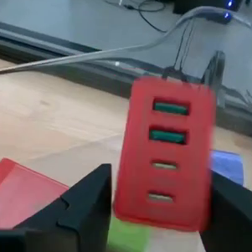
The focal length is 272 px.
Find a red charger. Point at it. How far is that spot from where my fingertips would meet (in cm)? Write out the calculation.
Where the fingertips would meet: at (149, 174), depth ≈ 10.9 cm
Red charger: at (166, 153), depth ≈ 8.2 cm
Forward = object depth - fingertip depth = 8.2 - 10.9 = -2.7 cm
Right of the fingertips ≈ 0.2 cm
Down from the fingertips ≈ -1.1 cm
Total distance = sqrt(forward^2 + right^2 + down^2) = sqrt((-2.7)^2 + 0.2^2 + (-1.1)^2) = 2.9 cm
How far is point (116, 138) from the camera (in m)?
0.23
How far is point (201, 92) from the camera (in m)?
0.09
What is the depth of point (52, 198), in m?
0.17
